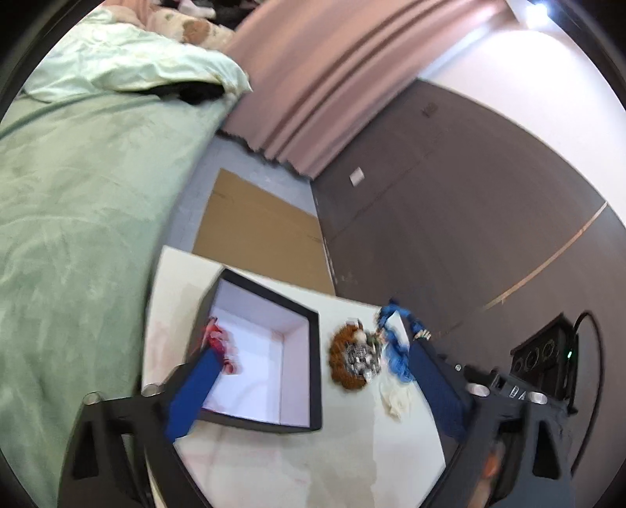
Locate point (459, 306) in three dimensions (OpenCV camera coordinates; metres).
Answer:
(0.473, 0.113, 0.685)

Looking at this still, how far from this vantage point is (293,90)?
1.109 meters

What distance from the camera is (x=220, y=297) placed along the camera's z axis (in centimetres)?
21.0

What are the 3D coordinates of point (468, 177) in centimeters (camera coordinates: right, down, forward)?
(61.6, -37.9, 76.7)

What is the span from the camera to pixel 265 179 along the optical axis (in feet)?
4.457

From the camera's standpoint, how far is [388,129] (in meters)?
1.230

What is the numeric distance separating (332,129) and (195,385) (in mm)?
1617

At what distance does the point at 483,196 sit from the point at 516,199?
13.9 centimetres

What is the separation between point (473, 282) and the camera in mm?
668

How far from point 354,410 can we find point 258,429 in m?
0.145

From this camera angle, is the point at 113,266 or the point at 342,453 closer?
the point at 113,266

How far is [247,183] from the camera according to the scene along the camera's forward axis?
1213mm

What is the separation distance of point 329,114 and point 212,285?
4.902 feet

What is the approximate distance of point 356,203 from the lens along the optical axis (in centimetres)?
125.9

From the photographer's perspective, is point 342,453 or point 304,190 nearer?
point 342,453

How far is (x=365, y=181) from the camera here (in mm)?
1260

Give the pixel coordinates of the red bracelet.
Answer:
(221,345)

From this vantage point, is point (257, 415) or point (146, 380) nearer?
point (146, 380)
